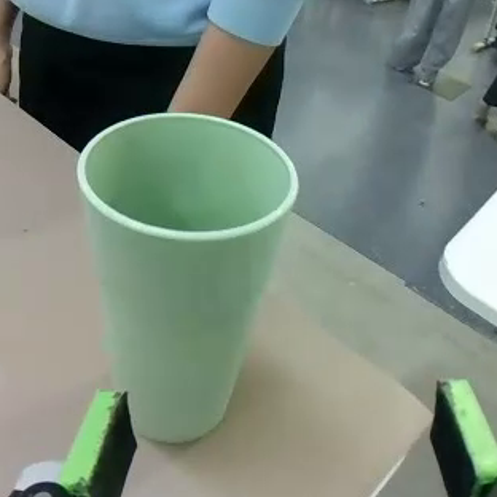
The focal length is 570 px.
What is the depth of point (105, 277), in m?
0.224
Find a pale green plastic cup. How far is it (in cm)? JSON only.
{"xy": [190, 195], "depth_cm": 27.7}
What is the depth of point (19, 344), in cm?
33.2
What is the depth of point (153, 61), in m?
0.565
